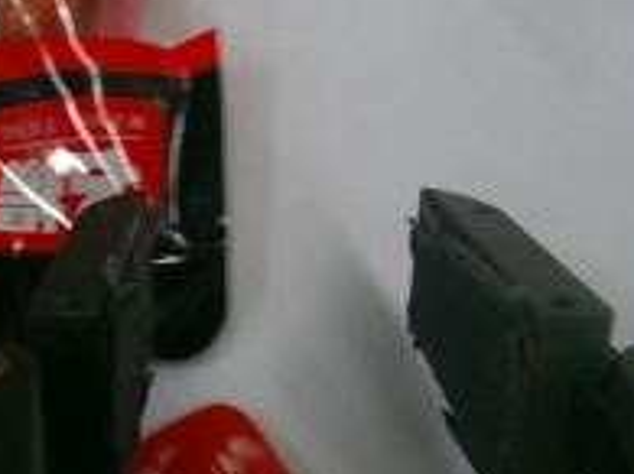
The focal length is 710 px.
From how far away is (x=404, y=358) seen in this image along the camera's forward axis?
13.3 cm

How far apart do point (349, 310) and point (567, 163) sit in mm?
51

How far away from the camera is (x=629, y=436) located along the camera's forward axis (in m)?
0.066

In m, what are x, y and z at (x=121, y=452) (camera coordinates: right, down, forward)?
(-0.021, 0.023, 0.076)

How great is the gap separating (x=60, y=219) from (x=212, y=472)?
59mm

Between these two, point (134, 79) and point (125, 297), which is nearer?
point (125, 297)

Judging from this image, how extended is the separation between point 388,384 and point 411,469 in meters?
0.015

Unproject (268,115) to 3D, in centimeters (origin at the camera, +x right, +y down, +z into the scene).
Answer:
(-1.1, -2.7, 15.4)

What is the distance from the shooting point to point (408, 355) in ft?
0.437

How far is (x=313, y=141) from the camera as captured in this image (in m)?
0.151

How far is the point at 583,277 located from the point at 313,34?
0.077 meters

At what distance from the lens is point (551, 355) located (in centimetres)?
7.4

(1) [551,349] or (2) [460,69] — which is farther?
(2) [460,69]

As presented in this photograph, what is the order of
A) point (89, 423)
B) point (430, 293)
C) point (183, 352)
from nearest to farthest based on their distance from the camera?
point (89, 423) < point (430, 293) < point (183, 352)

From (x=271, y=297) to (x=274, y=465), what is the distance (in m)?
0.033

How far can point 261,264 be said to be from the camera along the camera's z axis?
0.467 feet

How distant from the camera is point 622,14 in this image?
0.155 metres

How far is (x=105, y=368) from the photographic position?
7.0cm

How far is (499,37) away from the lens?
0.156 meters

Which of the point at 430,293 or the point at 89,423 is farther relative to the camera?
the point at 430,293

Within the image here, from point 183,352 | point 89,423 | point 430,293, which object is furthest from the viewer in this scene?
point 183,352

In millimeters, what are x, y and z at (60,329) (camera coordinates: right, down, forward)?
(-26, 9, 68)
